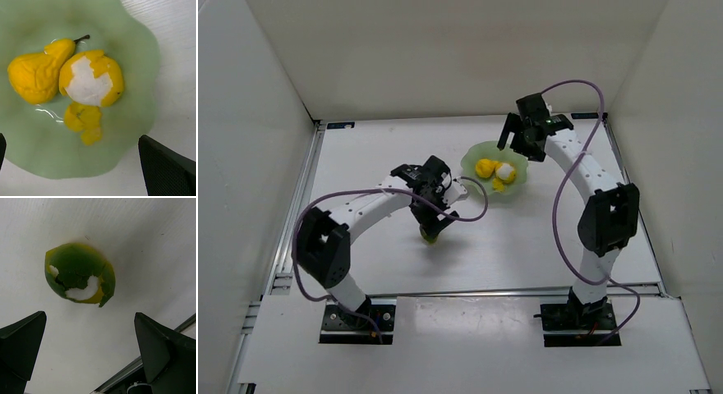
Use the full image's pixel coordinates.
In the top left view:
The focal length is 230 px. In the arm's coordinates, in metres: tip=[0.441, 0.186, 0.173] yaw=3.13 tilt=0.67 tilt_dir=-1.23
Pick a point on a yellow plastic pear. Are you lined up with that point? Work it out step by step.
Yellow plastic pear: pixel (35, 75)
Going straight down, the gripper lands at: (100, 104)
Gap right in the image ~ -0.070 m
Gap up in the image ~ 0.030 m
Image right, in the arm's axes = (cos(yaw), sin(yaw)) = (cos(3.13), sin(3.13)) = (-1.000, 0.012)
Image up, in the arm's axes = (-sin(yaw), cos(yaw)) = (-0.012, -1.000)
Move = gap right * image right + gap up * image up = -0.070 * (-1.000, 0.012) + 0.030 * (-0.012, -1.000) = (0.070, -0.031) m
New position = tip + move = (0.441, 0.186) + (0.070, -0.031) = (0.511, 0.155) m
Length of the move = sqrt(0.070**2 + (-0.031)**2) = 0.077 m
Lined up (within 0.02 m)? 0.077 >= 0.02, so no
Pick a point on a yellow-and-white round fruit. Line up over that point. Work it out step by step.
Yellow-and-white round fruit: pixel (89, 78)
Going straight down, the gripper lands at: (100, 104)
Gap right in the image ~ -0.011 m
Gap up in the image ~ 0.029 m
Image right, in the arm's axes = (cos(yaw), sin(yaw)) = (cos(3.13), sin(3.13)) = (-1.000, 0.012)
Image up, in the arm's axes = (-sin(yaw), cos(yaw)) = (-0.012, -1.000)
Move = gap right * image right + gap up * image up = -0.011 * (-1.000, 0.012) + 0.029 * (-0.012, -1.000) = (0.011, -0.029) m
New position = tip + move = (0.441, 0.186) + (0.011, -0.029) = (0.452, 0.157) m
Length of the move = sqrt(0.011**2 + (-0.029)**2) = 0.031 m
Lined up to begin with (within 0.02 m)? 0.031 >= 0.02, so no
